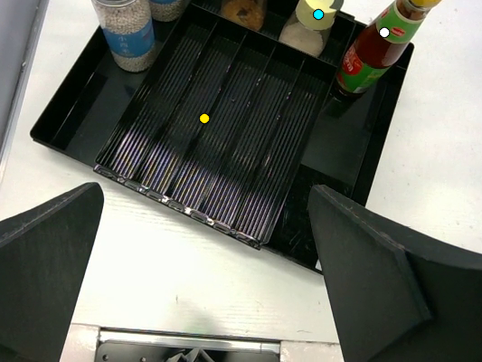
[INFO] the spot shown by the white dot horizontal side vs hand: right
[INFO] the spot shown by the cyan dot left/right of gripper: right
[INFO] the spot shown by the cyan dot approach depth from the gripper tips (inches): 11.4
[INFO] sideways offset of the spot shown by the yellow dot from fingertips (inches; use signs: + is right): -0.5
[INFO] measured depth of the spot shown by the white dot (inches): 14.3
